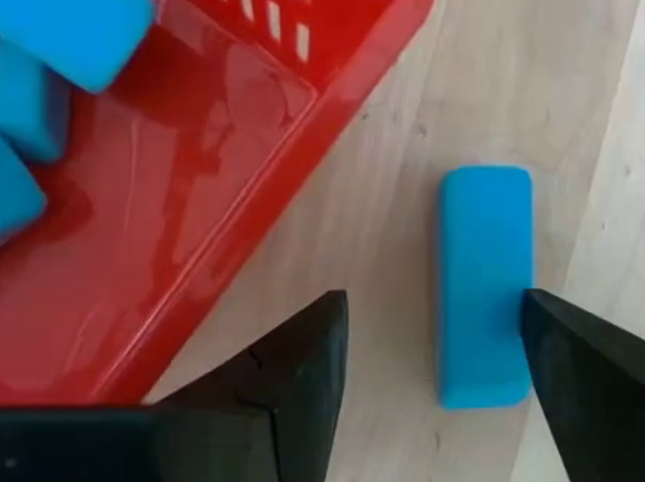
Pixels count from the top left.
[request] To centre the blue eraser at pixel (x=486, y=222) in view, should the wrist camera pan left or right?
[reply] right
[request] To slip past the blue eraser without contact, should the gripper travel along the left or right part of the frame?
[reply] left
